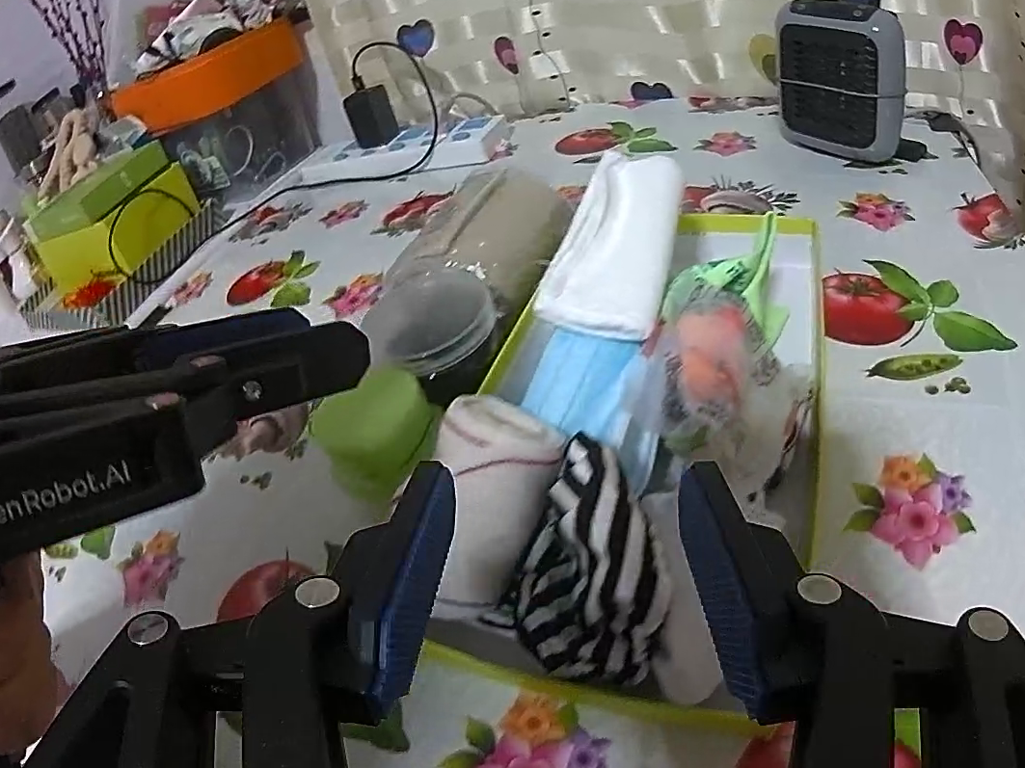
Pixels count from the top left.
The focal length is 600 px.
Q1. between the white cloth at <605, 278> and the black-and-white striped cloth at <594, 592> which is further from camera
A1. The white cloth lies farther out.

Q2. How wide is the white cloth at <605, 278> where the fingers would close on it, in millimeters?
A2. Approximately 47 mm.

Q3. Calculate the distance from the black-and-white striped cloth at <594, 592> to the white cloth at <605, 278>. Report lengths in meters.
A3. It's about 0.130 m.

